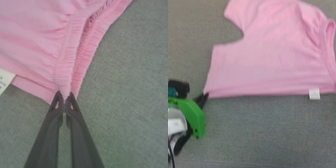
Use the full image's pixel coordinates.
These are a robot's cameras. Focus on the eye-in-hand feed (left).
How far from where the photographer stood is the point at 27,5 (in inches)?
5.24

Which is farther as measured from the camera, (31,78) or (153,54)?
(153,54)

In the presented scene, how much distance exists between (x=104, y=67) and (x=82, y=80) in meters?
0.028

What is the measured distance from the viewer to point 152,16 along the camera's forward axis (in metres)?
0.156

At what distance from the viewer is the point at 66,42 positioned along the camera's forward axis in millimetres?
116

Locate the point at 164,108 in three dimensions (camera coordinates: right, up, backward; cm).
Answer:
(7.4, -2.3, -12.3)

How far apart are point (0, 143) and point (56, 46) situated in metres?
0.116

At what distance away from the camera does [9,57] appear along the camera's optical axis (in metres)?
0.111

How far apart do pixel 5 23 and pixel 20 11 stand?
0.98 inches

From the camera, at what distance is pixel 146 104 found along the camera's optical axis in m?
0.122

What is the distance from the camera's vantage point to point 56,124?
0.230ft

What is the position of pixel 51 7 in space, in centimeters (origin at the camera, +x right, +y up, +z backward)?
(-3.8, 9.2, -13.2)

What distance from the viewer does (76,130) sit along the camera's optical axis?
0.068 metres

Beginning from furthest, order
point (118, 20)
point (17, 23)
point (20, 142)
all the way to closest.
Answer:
point (118, 20)
point (17, 23)
point (20, 142)

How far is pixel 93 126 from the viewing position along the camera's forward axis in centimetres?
11.2

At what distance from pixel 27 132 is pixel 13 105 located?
32 millimetres

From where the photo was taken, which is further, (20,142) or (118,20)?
(118,20)
